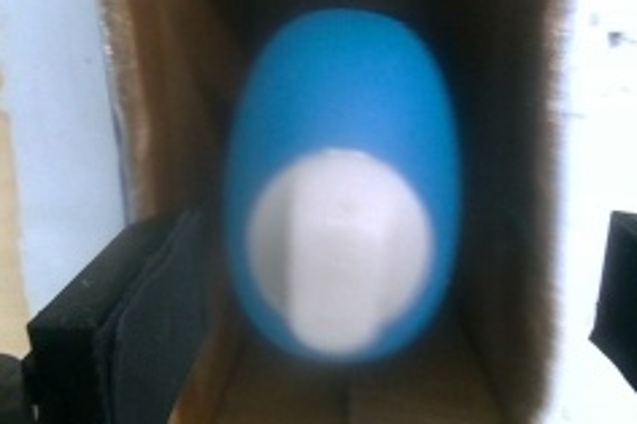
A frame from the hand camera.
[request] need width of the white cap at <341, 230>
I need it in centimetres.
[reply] Something like 4 centimetres.
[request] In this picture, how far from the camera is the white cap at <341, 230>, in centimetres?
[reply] That's 11 centimetres.
